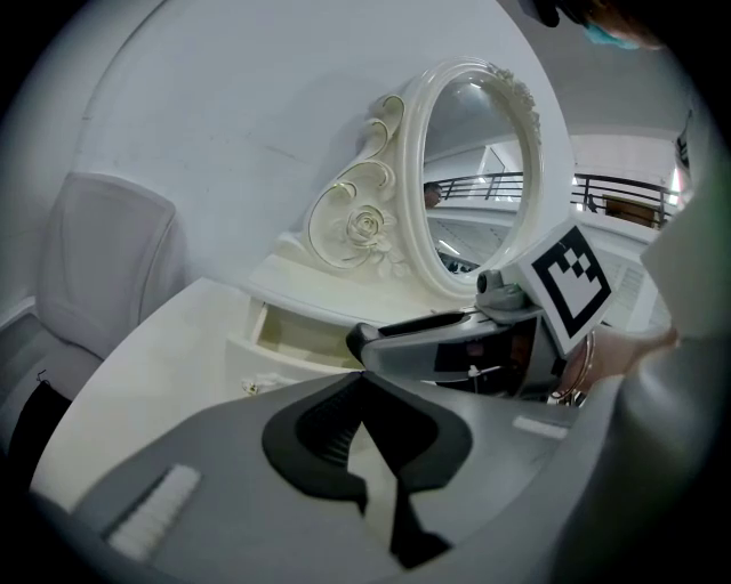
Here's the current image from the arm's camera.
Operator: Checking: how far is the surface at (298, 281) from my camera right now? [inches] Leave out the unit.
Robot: 8.0
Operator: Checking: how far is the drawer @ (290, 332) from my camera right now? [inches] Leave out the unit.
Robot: 7.8
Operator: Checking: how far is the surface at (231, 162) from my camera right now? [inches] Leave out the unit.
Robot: 7.9
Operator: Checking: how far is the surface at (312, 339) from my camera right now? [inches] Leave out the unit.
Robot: 8.2
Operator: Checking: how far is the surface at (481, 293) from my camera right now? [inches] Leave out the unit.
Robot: 5.5
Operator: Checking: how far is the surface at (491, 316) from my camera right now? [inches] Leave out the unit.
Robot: 4.2
